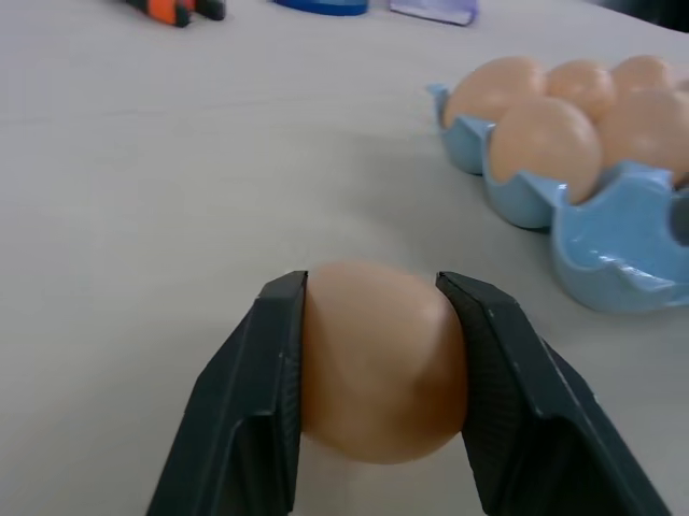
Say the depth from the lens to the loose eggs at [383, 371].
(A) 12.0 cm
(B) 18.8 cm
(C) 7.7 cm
C
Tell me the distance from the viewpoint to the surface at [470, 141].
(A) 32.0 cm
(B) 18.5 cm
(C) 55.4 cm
B
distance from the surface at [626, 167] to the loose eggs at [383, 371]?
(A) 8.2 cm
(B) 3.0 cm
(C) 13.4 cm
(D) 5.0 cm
C
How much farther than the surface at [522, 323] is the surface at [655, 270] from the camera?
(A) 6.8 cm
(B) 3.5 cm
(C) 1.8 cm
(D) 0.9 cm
A
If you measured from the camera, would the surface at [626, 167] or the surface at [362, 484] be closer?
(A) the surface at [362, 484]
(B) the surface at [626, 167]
A
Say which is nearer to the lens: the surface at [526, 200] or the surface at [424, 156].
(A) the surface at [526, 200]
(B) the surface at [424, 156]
A
